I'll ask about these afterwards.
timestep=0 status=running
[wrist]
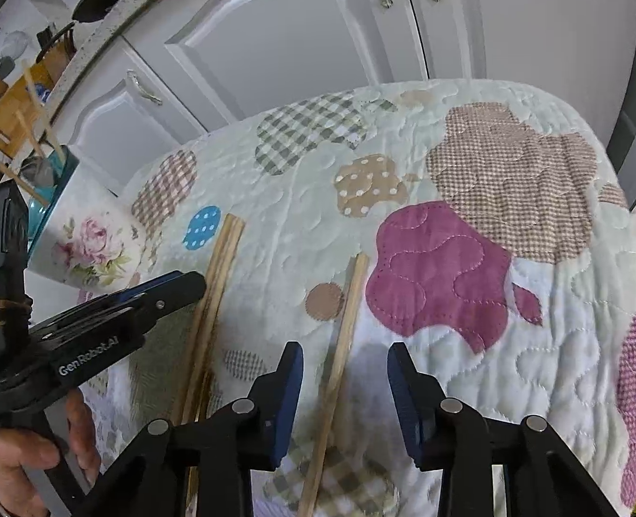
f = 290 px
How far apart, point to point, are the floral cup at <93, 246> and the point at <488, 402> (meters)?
0.301 m
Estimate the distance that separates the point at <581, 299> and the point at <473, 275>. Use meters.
0.059 m
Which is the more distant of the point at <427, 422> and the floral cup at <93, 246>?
the floral cup at <93, 246>
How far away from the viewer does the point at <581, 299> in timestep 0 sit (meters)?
0.094 m
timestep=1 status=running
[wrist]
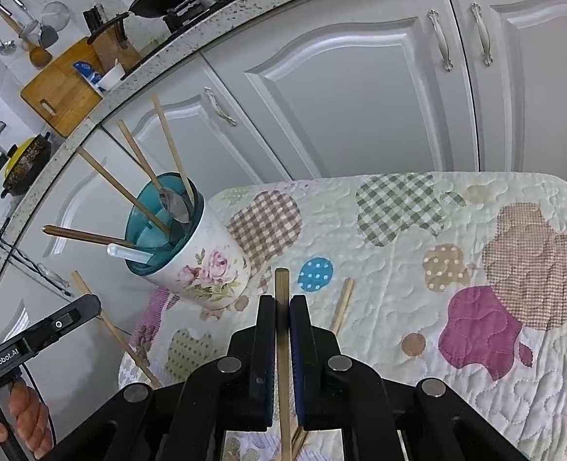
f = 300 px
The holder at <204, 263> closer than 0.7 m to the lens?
yes
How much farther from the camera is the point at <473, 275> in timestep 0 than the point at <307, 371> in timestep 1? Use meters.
0.048 m
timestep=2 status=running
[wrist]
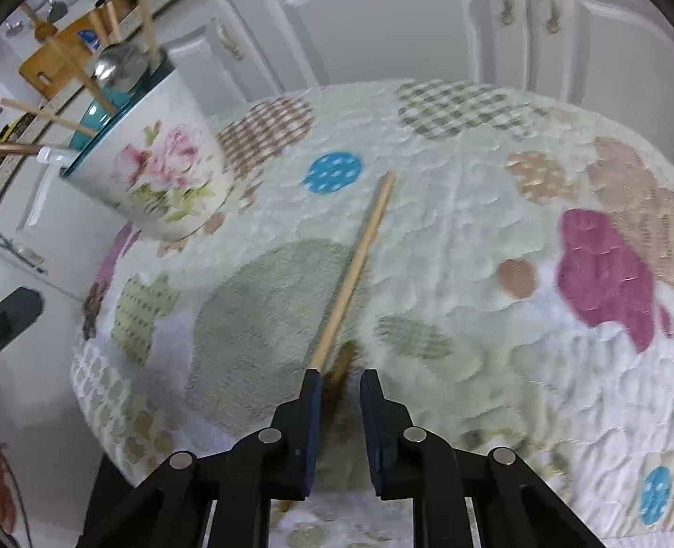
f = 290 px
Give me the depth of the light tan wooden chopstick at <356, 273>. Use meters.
0.144 m
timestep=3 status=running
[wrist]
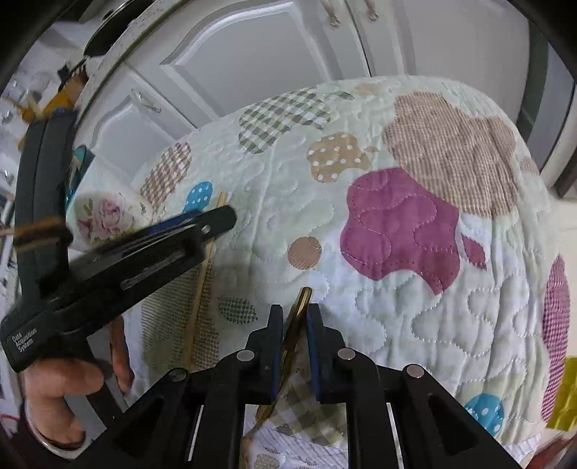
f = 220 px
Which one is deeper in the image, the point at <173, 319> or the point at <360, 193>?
the point at <173, 319>
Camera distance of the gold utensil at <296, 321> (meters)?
0.122 m
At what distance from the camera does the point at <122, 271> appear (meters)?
0.065 m
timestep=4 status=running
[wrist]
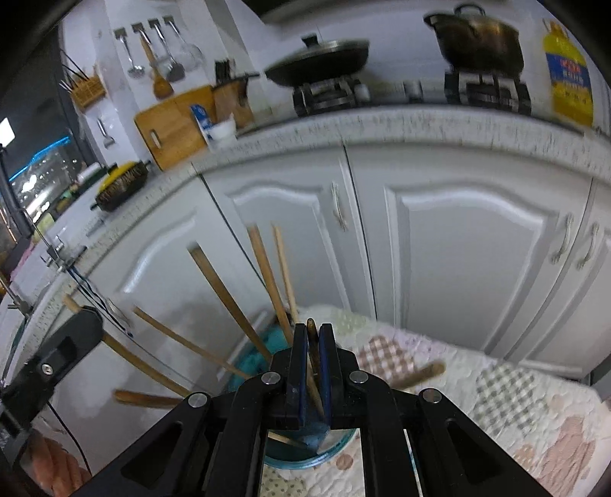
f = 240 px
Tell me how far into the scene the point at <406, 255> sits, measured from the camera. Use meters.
0.454 m
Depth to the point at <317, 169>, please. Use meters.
0.408 m
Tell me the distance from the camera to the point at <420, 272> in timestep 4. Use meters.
0.465 m
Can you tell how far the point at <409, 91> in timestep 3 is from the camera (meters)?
0.140 m
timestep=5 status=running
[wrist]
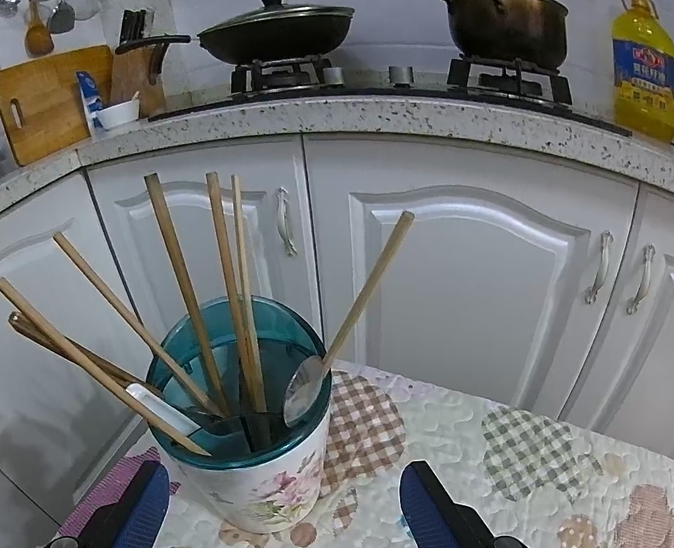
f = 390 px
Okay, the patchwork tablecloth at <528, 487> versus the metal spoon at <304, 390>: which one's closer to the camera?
the metal spoon
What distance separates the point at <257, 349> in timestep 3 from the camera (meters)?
0.084 m
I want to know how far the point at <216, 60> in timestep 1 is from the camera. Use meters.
0.490 m
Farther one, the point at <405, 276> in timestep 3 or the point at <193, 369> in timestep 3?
the point at <193, 369> in timestep 3
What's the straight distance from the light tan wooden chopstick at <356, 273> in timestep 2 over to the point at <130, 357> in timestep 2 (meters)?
0.182 m
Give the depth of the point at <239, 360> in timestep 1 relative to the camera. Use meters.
0.080 m
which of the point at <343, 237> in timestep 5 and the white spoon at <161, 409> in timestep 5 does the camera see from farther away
the point at <343, 237> in timestep 5
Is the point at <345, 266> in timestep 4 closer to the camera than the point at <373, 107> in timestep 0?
no
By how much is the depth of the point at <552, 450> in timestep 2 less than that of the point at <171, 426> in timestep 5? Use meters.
0.113 m
